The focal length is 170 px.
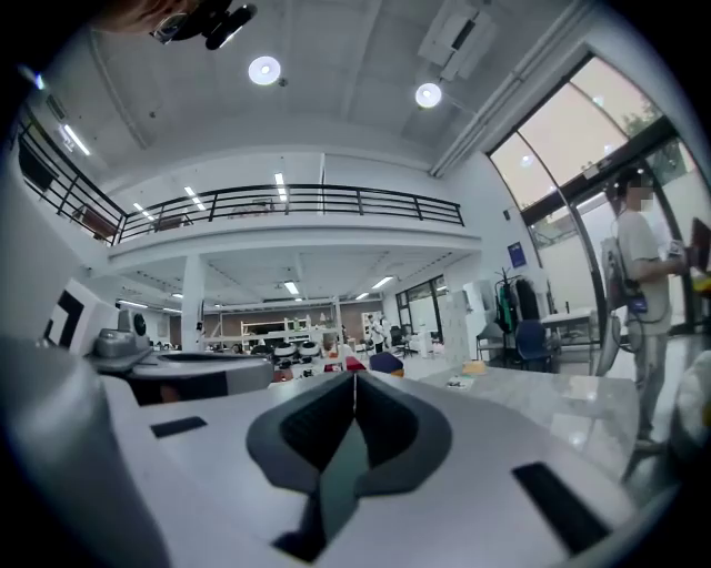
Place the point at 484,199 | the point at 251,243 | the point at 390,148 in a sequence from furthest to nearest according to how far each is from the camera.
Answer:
the point at 390,148 > the point at 484,199 > the point at 251,243

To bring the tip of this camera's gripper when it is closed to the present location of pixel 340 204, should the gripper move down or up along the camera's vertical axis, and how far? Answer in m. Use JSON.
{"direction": "up", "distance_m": 1.555}

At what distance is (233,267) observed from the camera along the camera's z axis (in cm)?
305.0

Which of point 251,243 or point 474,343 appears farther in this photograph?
point 474,343

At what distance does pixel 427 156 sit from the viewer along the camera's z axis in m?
3.740

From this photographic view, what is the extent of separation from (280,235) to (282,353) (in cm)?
162.9

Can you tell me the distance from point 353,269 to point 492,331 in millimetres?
3362

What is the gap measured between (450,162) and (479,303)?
3530 mm

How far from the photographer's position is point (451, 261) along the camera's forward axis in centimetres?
409.8

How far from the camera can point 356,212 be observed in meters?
2.839

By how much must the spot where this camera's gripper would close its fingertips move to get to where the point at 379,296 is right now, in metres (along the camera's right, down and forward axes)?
(0.948, 0.383, 7.031)

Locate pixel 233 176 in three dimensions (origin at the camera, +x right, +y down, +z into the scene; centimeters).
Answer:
(-383.3, -341.1, 391.4)

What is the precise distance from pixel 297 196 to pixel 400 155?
2818 millimetres

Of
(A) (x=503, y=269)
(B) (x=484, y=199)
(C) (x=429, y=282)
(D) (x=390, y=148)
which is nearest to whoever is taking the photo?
(A) (x=503, y=269)

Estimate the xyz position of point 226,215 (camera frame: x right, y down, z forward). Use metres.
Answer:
(-2.203, -1.192, 2.248)

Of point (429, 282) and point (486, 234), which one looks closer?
point (486, 234)

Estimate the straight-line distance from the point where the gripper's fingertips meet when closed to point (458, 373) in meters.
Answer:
1.273

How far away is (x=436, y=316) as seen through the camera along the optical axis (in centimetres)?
524.2

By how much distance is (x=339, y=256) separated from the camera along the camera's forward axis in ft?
11.268

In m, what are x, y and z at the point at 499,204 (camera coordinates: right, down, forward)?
(2.972, -1.726, 2.666)

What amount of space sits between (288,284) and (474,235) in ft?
14.385

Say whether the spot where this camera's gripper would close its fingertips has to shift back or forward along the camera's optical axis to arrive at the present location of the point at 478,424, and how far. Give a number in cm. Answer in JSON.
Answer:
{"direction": "back", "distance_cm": 2.5}

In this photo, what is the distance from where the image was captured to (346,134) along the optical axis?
10.352ft

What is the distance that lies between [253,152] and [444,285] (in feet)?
20.067

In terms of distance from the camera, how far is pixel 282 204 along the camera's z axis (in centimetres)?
264.3

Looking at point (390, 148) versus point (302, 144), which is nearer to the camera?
point (302, 144)

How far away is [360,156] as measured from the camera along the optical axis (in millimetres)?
3378
